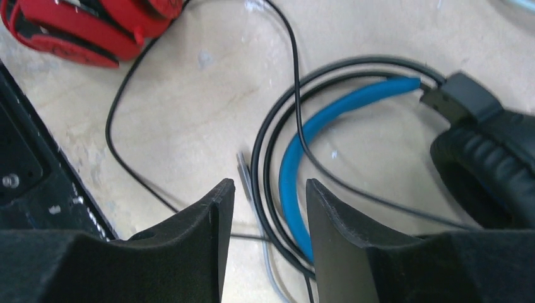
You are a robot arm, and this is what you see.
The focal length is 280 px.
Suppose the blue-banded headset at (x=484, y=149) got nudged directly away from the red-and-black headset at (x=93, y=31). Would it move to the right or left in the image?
right

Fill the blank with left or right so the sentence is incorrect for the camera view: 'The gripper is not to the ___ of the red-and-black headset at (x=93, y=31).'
right

